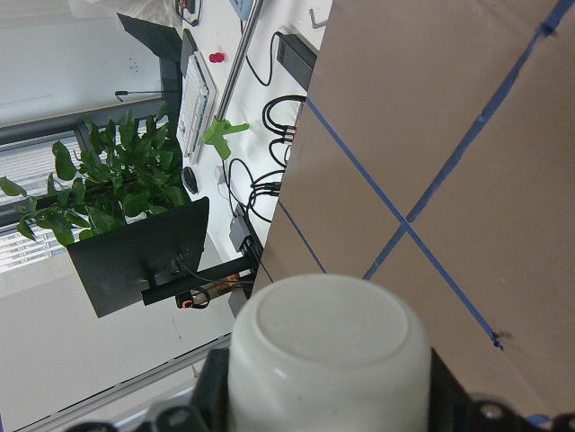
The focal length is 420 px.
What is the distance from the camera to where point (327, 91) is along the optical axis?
55.7cm

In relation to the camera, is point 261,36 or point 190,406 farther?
point 261,36

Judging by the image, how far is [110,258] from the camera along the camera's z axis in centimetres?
94.9

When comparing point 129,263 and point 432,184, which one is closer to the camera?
point 432,184

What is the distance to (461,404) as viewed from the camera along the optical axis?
0.114m

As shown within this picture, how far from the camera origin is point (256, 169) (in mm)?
1019

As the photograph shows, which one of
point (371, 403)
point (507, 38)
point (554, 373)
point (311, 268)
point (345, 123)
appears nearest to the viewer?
point (371, 403)

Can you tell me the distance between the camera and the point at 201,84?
108.5 centimetres

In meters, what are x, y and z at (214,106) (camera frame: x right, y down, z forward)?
(-0.212, -0.288, 1.123)

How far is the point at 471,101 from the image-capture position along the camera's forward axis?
378 millimetres

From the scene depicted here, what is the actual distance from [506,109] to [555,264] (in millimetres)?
139

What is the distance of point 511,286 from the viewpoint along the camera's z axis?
0.402 meters

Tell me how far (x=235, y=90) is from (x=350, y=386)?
37.56 inches

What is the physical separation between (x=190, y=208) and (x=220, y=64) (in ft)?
1.166

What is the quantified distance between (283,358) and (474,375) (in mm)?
462

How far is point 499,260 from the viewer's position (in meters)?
0.404

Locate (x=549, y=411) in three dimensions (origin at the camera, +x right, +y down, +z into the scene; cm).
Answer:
(25.4, 19.6, 40.8)

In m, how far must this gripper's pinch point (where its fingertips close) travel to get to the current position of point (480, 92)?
0.308

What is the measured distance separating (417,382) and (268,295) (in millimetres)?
49

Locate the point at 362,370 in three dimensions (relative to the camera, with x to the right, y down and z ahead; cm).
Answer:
(1.7, 3.8, 10.2)

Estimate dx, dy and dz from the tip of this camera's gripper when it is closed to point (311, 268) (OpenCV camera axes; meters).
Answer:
(0.023, 0.042, 0.609)

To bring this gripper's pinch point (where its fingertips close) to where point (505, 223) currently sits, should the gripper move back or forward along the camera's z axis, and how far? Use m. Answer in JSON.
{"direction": "forward", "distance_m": 0.226}

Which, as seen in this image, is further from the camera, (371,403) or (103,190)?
(103,190)

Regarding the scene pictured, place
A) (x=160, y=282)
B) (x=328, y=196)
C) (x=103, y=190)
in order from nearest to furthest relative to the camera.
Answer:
1. (x=328, y=196)
2. (x=160, y=282)
3. (x=103, y=190)

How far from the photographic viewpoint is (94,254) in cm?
90.0

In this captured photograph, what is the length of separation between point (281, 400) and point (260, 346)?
15 mm

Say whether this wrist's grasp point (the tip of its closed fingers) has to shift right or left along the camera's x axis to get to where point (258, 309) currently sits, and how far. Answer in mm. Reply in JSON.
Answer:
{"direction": "left", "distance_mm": 21}
